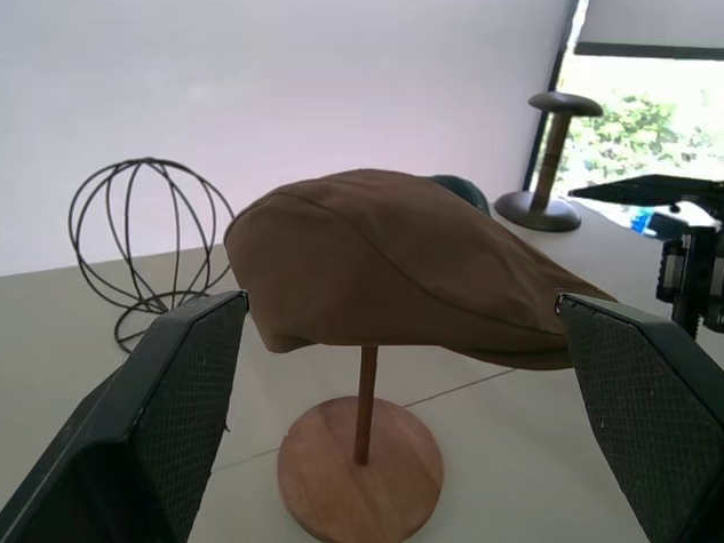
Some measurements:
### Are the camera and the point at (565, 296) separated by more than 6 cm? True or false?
true

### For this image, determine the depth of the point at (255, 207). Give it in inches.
9.5 in

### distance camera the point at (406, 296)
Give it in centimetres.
20.2 cm

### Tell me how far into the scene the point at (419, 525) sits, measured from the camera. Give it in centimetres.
33.7 cm

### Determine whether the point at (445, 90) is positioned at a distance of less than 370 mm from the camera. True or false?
false

